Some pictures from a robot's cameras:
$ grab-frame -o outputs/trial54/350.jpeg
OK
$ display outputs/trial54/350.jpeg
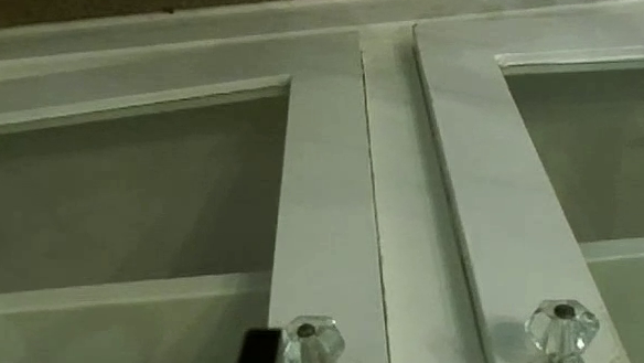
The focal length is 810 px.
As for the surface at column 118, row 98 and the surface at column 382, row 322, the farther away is the surface at column 118, row 98.
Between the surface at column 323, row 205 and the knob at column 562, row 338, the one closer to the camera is the knob at column 562, row 338.
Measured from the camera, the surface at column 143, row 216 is 776 mm away.
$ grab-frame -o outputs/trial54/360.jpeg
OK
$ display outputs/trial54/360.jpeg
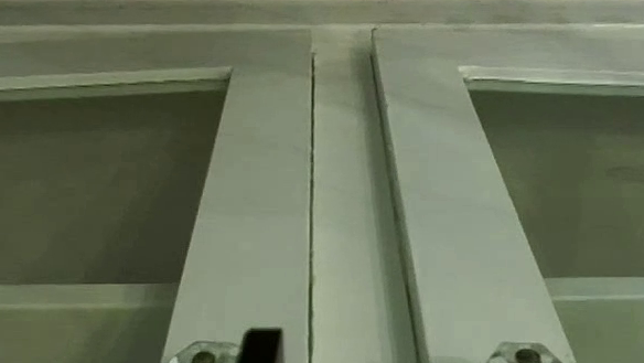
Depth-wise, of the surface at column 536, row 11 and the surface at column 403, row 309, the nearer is the surface at column 403, row 309.
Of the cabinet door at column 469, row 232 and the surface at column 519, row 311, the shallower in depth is the surface at column 519, row 311.
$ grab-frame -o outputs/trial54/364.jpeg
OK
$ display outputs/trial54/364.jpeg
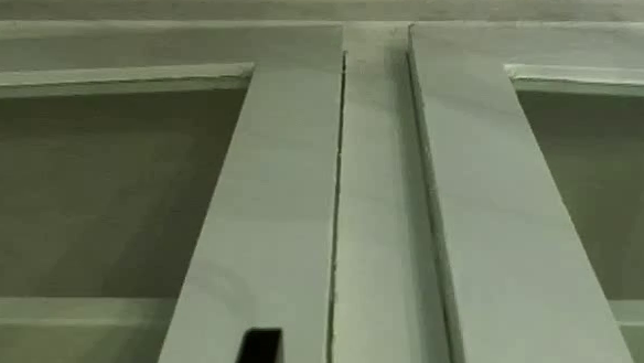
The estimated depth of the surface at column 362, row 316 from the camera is 315 mm.
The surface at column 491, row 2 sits 670 mm from the camera.
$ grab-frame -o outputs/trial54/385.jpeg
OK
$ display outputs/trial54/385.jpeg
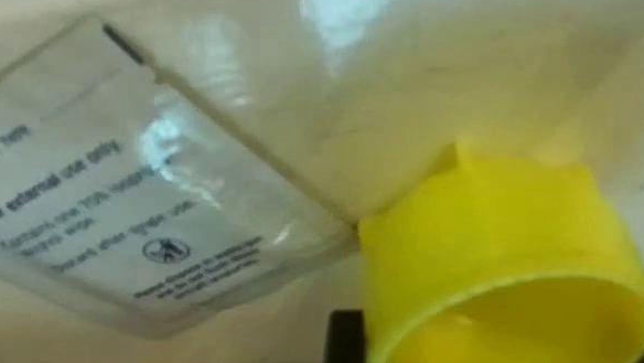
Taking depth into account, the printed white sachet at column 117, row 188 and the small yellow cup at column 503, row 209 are 68 mm apart.
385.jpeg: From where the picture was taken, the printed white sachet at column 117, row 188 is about 147 mm away.
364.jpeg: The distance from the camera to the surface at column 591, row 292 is 304 mm.
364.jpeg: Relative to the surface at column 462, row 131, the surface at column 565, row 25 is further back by 191 mm.
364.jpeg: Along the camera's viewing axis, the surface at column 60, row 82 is 559 mm out.
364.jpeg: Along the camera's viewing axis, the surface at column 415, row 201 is 400 mm out.
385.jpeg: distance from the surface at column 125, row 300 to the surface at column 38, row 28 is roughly 78 mm
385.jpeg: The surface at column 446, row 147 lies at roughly 146 mm from the camera.
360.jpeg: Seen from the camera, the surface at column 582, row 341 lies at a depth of 442 mm.
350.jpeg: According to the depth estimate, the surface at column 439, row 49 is 660 mm from the camera.
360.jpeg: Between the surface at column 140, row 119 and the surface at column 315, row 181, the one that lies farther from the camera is the surface at column 140, row 119.
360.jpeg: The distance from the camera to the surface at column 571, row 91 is 599 mm.
